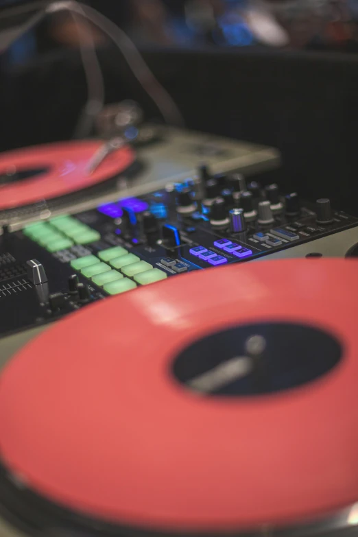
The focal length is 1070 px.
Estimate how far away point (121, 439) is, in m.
0.643
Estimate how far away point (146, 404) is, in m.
0.656
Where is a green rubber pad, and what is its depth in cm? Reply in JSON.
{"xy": [150, 276], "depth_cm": 81.8}
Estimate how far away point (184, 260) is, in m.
0.843
